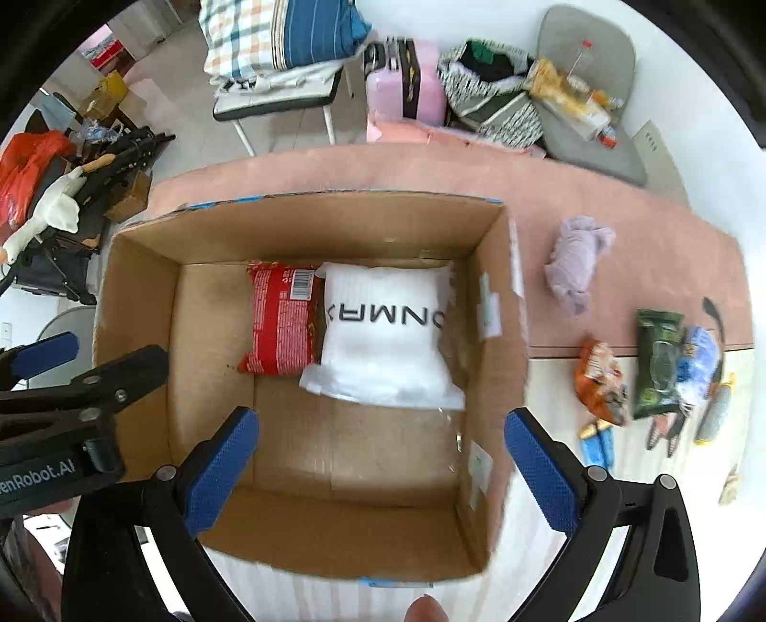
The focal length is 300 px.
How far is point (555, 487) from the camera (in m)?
0.067
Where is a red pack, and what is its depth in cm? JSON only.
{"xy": [286, 292], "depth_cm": 23.8}
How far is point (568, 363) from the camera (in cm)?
25.2
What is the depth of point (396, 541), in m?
0.180
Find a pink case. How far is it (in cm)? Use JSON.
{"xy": [387, 87], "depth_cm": 59.6}
